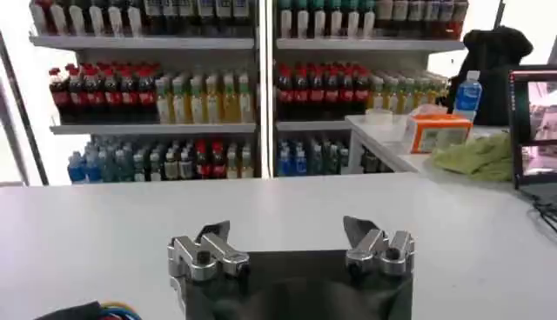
[request] Is it more than 1900 millimetres from the camera to pixel (419, 27)? Return a boolean.
[reply] false
[request] How far off is pixel (271, 108) from whoever took this picture (millimeters)? A rough figure will do. Digits only.
[reply] 1196
[request] Depth of pixel (282, 115) from the viewer (millimeters)? A rough figure will do. Digits only.
[reply] 1353
[request] In terms of depth, which comes first from the camera: pixel (186, 212) or pixel (459, 296)?
[reply] pixel (459, 296)
